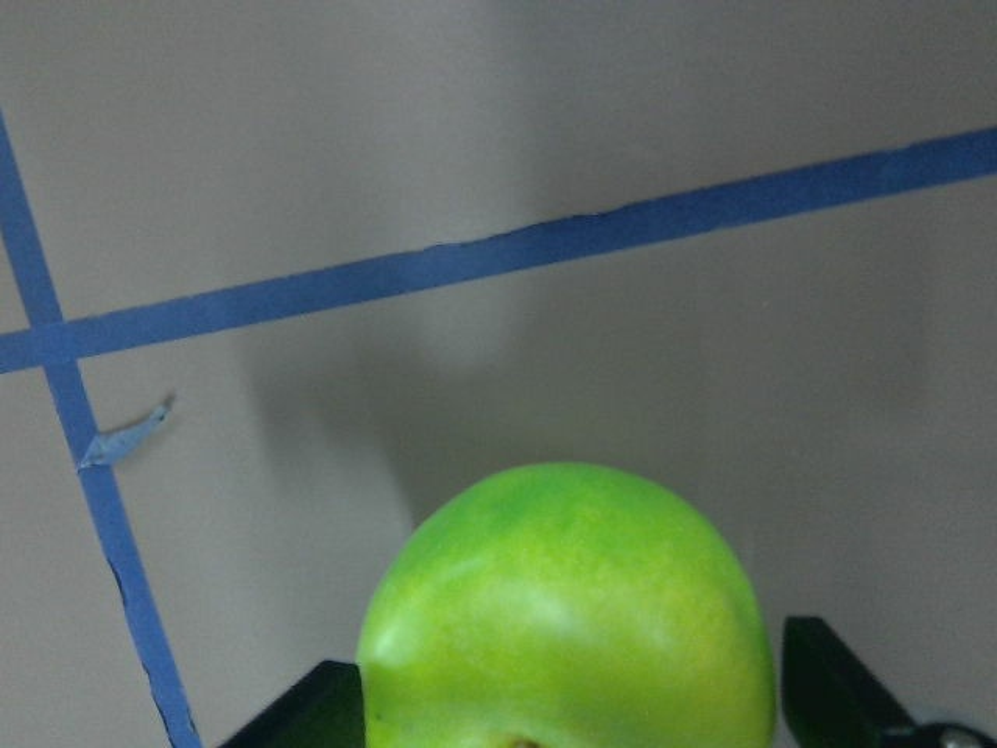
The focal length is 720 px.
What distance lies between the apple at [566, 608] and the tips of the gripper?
0.027 m

